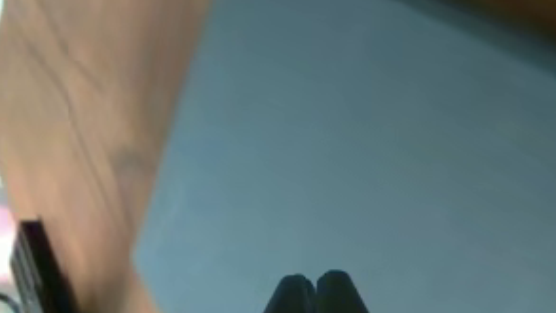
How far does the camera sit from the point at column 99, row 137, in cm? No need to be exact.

58

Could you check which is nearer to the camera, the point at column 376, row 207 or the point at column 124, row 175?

point at column 376, row 207

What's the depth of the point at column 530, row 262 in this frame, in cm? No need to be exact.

15

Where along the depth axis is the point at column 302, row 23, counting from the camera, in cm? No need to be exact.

22

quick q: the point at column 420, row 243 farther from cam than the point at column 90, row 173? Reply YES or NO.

NO.

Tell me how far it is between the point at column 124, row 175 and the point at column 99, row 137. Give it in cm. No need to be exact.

7

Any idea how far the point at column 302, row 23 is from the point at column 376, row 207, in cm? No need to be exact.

7

